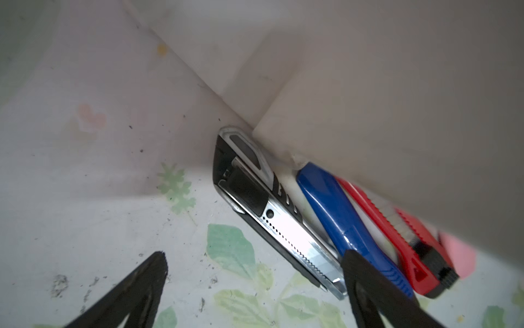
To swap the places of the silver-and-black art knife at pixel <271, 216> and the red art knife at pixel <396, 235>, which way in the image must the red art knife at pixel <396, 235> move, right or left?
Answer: Left
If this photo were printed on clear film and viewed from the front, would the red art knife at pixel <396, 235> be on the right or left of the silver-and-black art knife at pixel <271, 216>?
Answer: Right
